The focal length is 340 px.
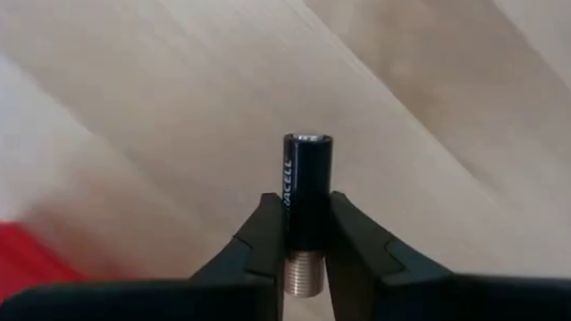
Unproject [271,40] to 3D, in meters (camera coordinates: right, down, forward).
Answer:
(-0.005, -0.045, 0.127)

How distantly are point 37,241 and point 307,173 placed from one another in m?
0.109

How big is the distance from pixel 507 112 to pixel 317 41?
80 mm

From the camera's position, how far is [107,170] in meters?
0.138

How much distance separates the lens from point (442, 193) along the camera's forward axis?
0.145 metres

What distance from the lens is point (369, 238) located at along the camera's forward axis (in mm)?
76

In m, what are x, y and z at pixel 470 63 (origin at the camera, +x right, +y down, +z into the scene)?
(0.070, -0.037, 0.131)

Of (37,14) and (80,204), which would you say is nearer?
(37,14)

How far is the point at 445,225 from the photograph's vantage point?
0.149 metres

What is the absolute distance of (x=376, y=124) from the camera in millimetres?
136

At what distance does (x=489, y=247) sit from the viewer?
0.152 meters

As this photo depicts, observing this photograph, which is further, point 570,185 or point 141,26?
point 570,185

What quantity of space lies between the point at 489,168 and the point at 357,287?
101 mm

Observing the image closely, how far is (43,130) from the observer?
5.24 inches

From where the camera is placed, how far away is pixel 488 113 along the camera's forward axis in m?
0.136

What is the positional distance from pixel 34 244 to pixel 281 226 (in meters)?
0.104

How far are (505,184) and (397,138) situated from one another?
5.0 centimetres

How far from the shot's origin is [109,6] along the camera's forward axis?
0.122 metres

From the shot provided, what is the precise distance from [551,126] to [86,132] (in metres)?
0.185

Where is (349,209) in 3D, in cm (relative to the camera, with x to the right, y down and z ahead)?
(1.7, 1.3, 9.4)
